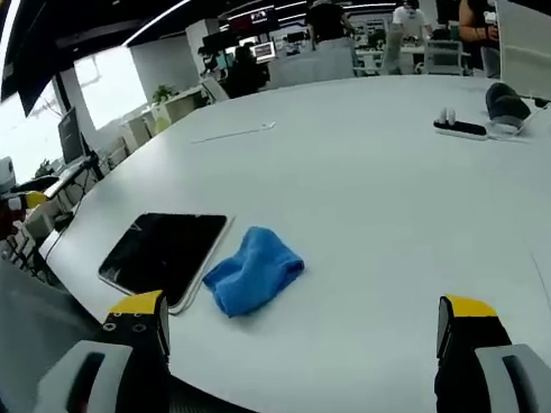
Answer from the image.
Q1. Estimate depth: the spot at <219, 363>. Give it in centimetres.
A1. 18.0

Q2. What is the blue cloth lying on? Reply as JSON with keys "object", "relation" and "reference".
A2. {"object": "blue cloth", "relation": "on", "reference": "white table"}

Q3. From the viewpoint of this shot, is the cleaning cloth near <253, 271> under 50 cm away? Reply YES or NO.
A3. YES

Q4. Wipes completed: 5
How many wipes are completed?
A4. 5 wipes are completed.

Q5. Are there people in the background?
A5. Yes, there are people.

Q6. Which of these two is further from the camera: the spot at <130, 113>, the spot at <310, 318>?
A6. spot at <130, 113>

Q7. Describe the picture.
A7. A blue cloth and a tablet-like device with a black screen lie on a white table in an office, with gripper fingers at the bottom and people in the background.

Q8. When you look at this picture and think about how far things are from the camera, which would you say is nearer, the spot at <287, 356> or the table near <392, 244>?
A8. spot at <287, 356>

